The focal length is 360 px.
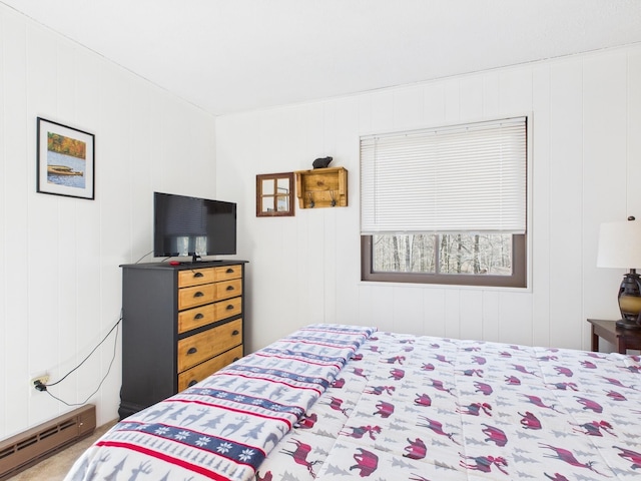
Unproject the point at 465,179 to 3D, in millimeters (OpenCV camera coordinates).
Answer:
(1116, -467, 2750)

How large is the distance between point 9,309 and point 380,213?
2.51m

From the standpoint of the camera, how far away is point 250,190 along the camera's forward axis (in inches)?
136

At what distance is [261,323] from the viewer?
3.36 meters

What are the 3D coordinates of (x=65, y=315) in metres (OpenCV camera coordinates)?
(-1.58, 0.46, 2.21)

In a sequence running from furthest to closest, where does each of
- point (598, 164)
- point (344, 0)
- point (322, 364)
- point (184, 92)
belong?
point (184, 92) > point (598, 164) > point (344, 0) > point (322, 364)

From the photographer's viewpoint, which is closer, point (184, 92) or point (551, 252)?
point (551, 252)

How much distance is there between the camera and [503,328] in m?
2.63

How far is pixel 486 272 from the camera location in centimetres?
280

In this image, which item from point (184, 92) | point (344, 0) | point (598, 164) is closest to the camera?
point (344, 0)

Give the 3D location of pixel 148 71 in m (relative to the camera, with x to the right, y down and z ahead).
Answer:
(-1.27, -1.25, 2.64)

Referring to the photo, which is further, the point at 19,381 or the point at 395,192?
the point at 395,192

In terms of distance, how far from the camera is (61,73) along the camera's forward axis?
7.25ft

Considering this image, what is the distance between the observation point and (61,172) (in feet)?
7.20

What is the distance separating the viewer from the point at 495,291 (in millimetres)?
2654

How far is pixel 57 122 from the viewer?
2.18m

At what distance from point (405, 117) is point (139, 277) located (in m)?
2.35

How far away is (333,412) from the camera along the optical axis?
120 cm

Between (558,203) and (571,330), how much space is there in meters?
0.88

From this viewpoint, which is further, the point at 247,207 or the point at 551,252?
the point at 247,207

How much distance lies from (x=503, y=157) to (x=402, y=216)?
85cm

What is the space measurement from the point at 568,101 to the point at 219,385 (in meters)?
2.82

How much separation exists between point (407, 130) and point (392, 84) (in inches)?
15.2
